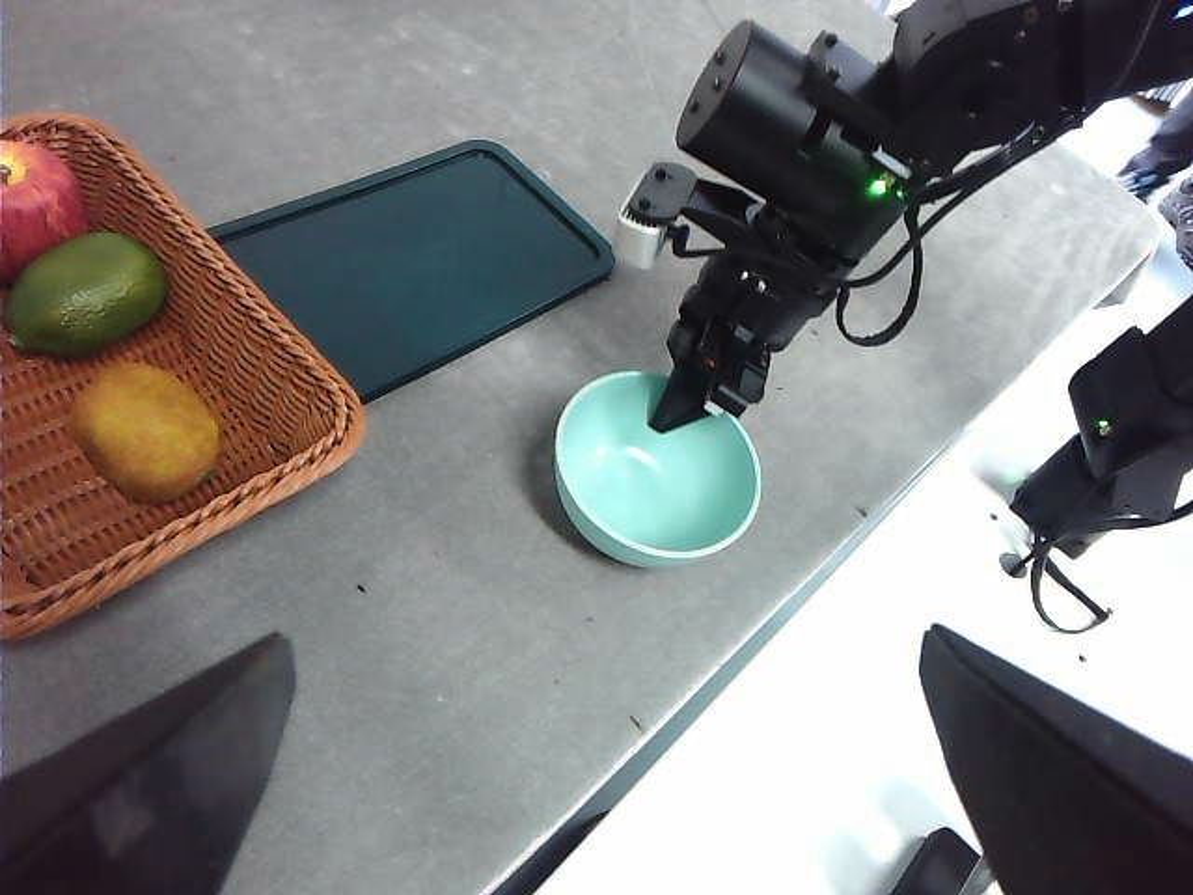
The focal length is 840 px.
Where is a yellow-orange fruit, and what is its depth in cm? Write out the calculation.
Pixel: (148, 429)
Edge pixels: (94, 377), (200, 484)
Size in the image = √((200 - 94)² + (484 - 377)²) = 151 px
True size ≈ 6.9 cm
Depth = focal length · true size / size in the image = 840 · 6.9 / 151 = 38.4 cm
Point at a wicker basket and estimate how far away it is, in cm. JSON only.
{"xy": [263, 373], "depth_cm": 45.3}
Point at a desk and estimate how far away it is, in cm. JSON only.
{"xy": [431, 597], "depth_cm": 44.8}
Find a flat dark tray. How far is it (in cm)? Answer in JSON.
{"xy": [412, 261], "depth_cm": 58.2}
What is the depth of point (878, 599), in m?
0.519
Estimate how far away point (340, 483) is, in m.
0.473
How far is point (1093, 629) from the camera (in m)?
0.544
